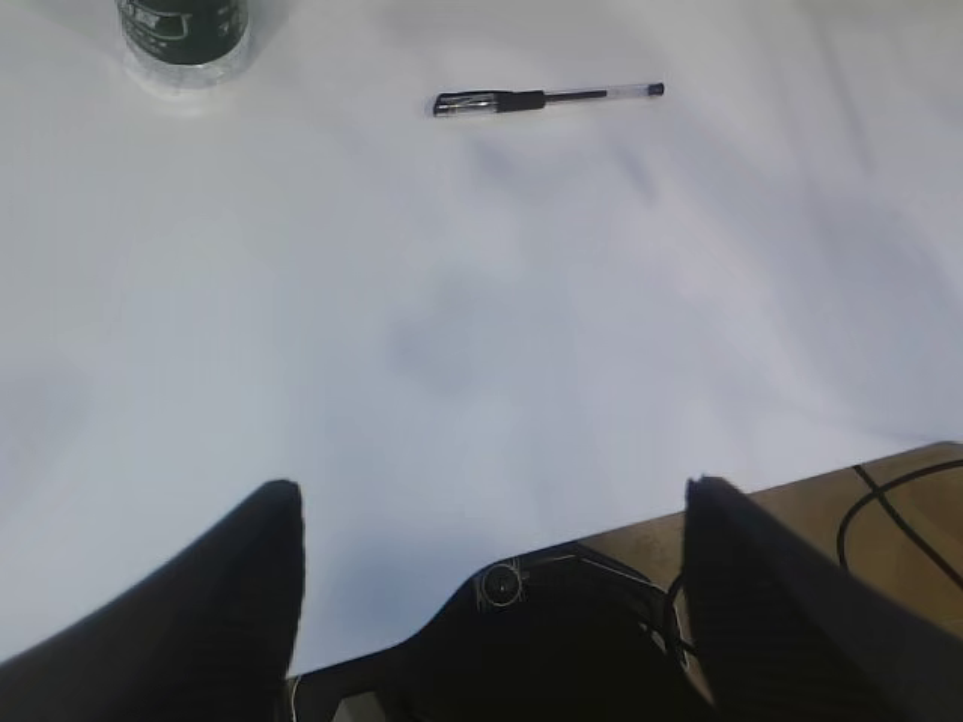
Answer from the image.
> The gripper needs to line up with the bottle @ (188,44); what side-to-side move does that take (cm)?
For the bottle @ (188,44): 13.8cm left.
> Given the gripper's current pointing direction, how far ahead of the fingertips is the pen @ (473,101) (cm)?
The pen @ (473,101) is 33.9cm ahead.
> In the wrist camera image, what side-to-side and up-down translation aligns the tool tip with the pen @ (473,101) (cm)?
Slide 1.0cm left and 4.6cm up.
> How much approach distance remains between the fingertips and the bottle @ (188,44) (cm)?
26.5cm along the approach axis.
